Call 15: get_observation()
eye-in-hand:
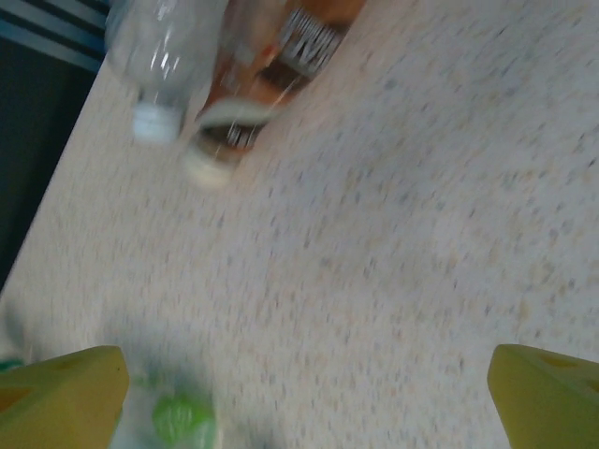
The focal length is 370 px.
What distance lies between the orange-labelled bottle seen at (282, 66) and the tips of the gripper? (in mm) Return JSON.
{"answer_mm": 141}
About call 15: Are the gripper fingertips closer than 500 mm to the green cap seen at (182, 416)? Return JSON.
{"answer": true}
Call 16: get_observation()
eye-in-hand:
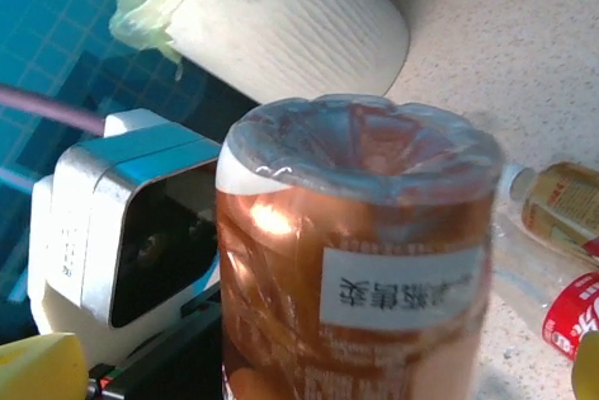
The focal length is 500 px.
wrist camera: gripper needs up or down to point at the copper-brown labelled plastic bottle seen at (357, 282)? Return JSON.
{"answer": "up"}
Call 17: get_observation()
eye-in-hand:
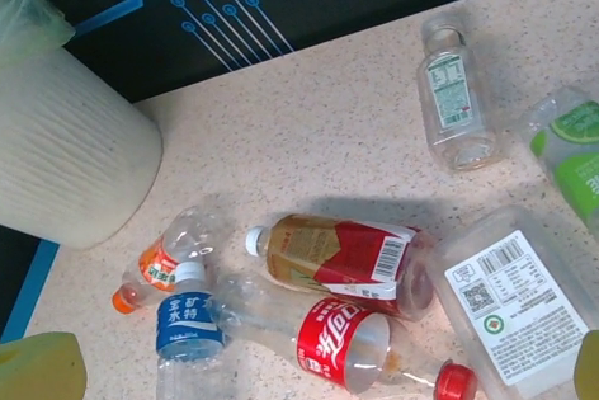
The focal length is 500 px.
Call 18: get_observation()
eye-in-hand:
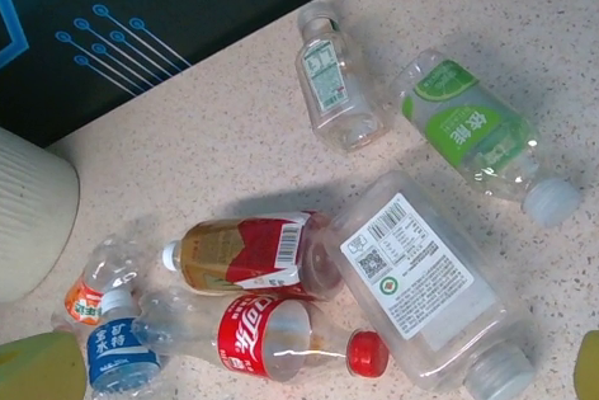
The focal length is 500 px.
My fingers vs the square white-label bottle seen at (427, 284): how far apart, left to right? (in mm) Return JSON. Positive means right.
{"right_mm": 67}
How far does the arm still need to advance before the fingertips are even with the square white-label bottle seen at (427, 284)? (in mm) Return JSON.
{"answer_mm": 190}
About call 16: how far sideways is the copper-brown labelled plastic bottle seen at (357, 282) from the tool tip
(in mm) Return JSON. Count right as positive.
{"right_mm": 5}
